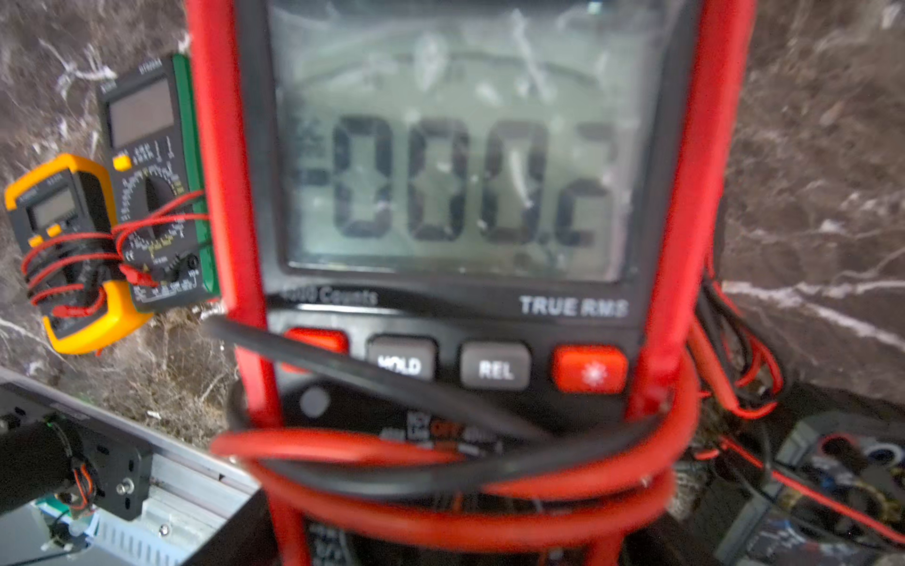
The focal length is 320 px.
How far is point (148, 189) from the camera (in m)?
0.23
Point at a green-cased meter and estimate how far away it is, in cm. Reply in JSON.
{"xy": [146, 103], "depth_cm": 23.5}
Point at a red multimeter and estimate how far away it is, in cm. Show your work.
Pixel: (504, 116)
Endpoints: (212, 216), (714, 216)
Span in the image = 714 − 212 = 502 px
Actual span ≈ 7.7 cm
Distance = focal length × actual span ÷ span in the image = 320 × 7.7 ÷ 502 = 4.9 cm
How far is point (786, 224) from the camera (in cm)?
17.7
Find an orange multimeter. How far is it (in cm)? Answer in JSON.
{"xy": [95, 309], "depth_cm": 23.0}
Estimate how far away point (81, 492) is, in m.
0.28
